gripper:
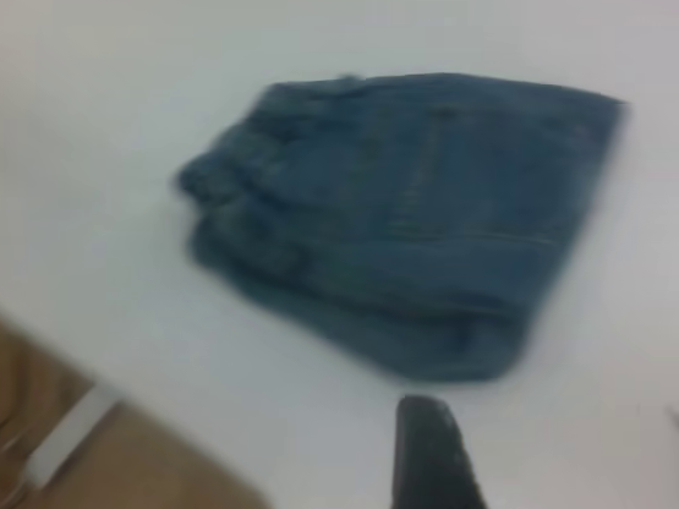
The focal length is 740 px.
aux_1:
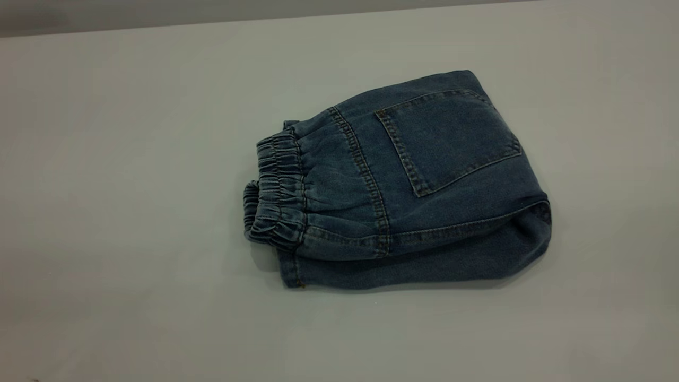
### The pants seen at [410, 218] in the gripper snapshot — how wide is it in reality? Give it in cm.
The pants seen at [410, 218] in the gripper snapshot is approximately 25.6 cm in width.

